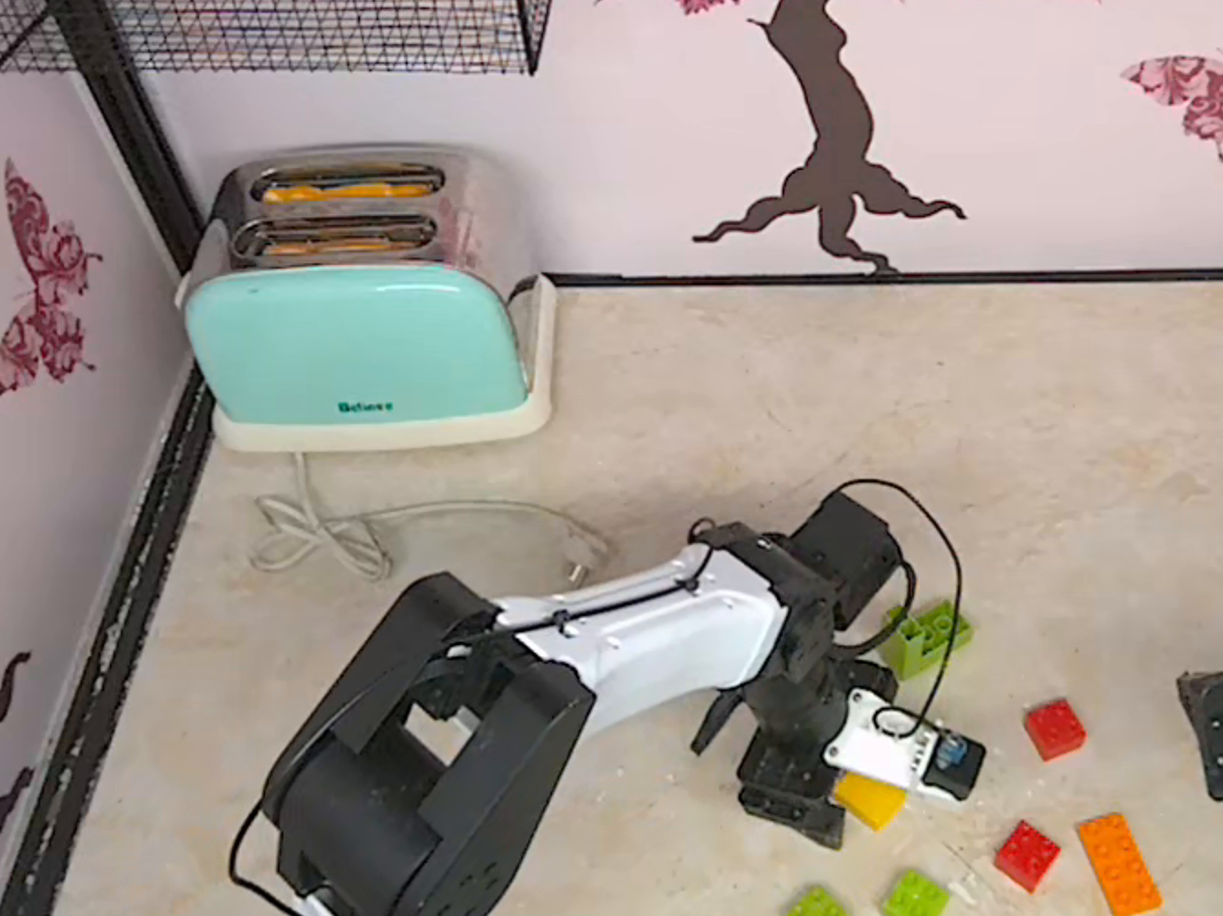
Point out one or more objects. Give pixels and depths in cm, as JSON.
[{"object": "long green lego brick", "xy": [920, 648], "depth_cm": 95.6}, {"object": "red lego brick", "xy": [1028, 856], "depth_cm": 87.2}, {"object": "green lego brick", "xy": [913, 905], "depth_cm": 85.6}, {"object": "mint green toaster", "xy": [329, 280], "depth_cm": 100.6}, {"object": "orange lego brick", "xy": [1127, 884], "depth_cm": 87.4}]
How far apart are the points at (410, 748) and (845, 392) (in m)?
0.666
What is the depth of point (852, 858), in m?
0.898
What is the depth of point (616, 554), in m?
1.039
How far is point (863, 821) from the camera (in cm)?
90.7
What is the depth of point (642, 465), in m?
1.114
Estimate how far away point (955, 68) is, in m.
1.120
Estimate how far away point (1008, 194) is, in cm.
122.5
